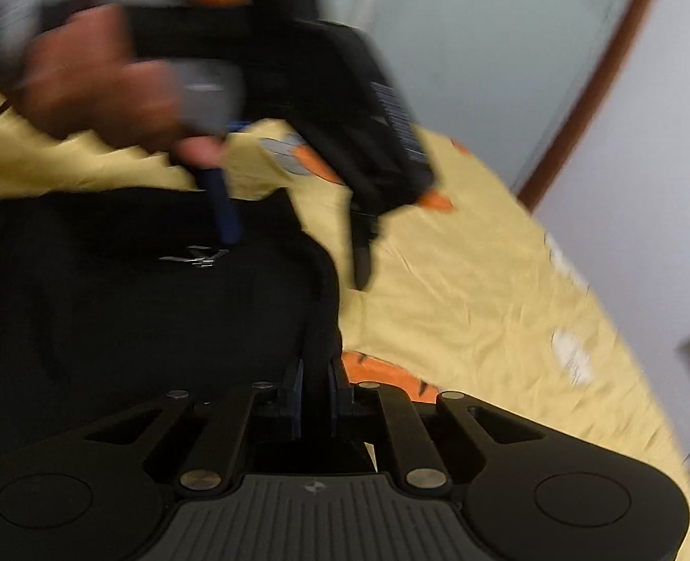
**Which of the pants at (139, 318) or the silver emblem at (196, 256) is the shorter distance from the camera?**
pants

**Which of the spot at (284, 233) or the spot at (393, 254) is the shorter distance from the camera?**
spot at (284, 233)

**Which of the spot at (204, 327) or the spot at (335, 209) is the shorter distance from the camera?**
spot at (204, 327)

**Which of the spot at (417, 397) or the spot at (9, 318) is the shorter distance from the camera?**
spot at (9, 318)

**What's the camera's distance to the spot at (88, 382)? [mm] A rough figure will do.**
124

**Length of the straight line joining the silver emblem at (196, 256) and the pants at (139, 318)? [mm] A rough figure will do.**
65

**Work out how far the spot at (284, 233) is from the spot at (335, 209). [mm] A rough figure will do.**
86

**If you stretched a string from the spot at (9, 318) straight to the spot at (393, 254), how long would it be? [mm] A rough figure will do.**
271

